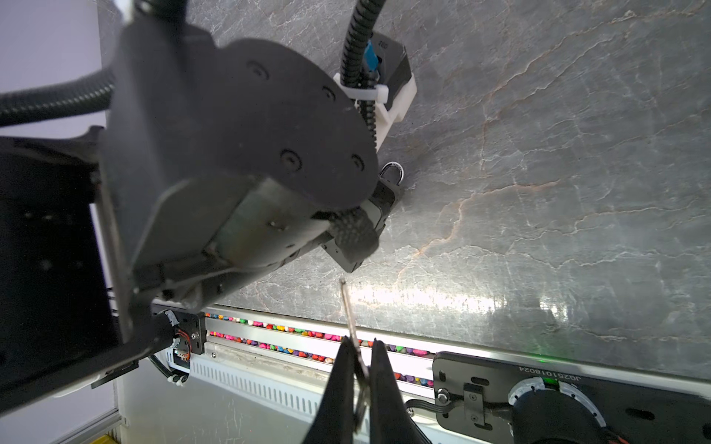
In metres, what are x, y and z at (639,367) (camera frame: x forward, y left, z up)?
(0.193, -0.217, -0.112)

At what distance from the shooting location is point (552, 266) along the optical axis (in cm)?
21.5

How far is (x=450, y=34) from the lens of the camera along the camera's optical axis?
246mm

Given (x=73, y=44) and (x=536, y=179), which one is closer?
(x=536, y=179)

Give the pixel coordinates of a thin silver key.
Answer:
[348, 311]

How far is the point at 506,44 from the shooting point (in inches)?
8.84

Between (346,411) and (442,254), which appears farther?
(442,254)

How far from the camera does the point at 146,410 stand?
0.562 metres

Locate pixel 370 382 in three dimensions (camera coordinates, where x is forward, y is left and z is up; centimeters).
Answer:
(6.9, -0.3, -4.4)

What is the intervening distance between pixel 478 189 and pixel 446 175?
0.033 metres

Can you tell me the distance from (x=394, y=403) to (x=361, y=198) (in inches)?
2.19

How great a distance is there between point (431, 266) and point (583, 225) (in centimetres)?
12.9

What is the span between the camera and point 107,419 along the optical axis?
2.026 ft

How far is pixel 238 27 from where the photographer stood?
382 millimetres

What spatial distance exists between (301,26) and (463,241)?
32.3 cm

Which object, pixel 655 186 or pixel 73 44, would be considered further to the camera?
pixel 73 44

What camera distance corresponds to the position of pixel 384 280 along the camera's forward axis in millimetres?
287

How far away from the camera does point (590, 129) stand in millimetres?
201
